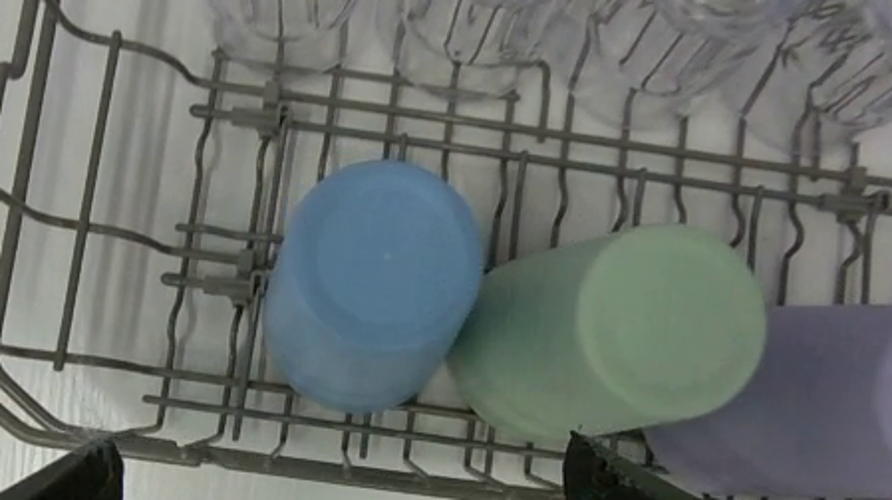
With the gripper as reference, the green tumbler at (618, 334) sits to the right.
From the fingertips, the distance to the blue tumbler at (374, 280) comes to 9.0 centimetres.
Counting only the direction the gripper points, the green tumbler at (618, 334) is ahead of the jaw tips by 7.2 centimetres.
